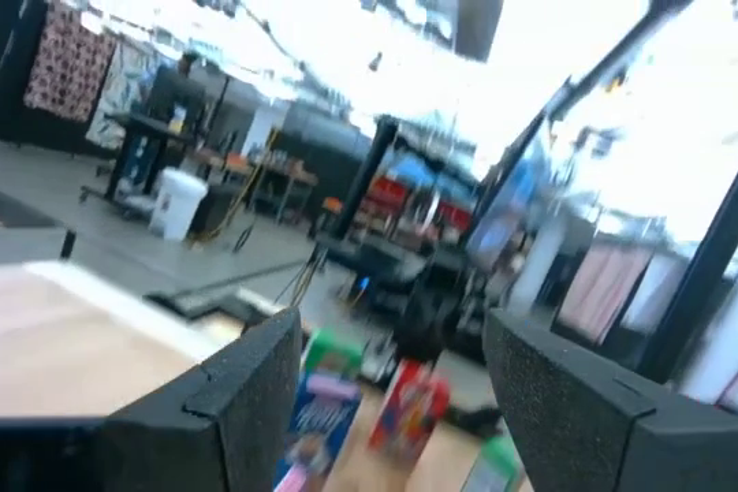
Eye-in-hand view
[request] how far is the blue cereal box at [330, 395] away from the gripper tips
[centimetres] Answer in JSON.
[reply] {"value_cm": 36.8}
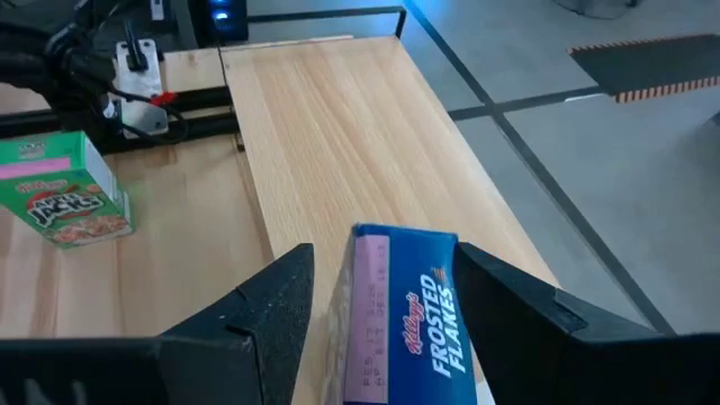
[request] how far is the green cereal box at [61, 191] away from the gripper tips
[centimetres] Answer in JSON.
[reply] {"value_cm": 34.0}
